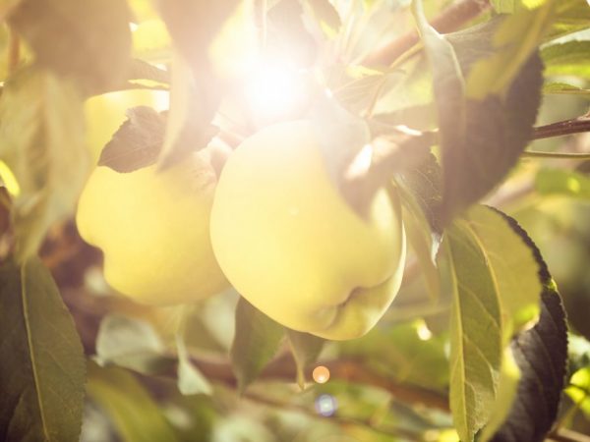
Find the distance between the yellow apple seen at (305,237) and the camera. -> 0.377m
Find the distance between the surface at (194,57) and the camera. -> 0.329m
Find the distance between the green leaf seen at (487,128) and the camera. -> 0.344m
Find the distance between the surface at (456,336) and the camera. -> 0.436m
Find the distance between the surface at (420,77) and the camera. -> 0.515m
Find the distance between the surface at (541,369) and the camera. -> 0.389m
